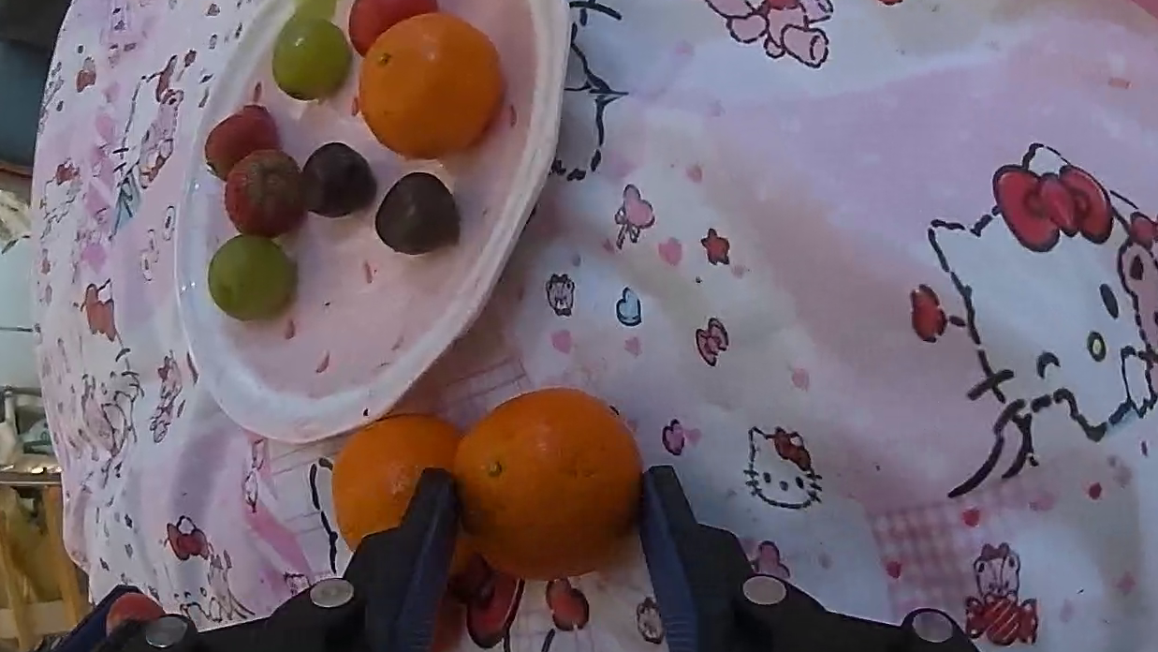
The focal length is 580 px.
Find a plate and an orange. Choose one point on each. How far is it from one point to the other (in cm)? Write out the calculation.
Plate: at (371, 320), depth ≈ 18.2 cm
Orange: at (548, 468), depth ≈ 11.0 cm
Gap in the image plane ≈ 6.5 cm
Depth gap = 18.2 - 11.0 = 7.2 cm
Distance = √(gap in the image plane² + depth gap²) = √(6.5² + 7.2²) = 9.7 cm
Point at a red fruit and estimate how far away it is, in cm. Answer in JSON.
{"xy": [261, 198], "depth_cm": 19.0}
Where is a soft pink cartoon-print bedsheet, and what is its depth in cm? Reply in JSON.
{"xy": [927, 228], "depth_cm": 8.4}
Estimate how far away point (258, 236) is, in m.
0.194
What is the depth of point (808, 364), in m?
0.100
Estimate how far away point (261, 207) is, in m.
0.192
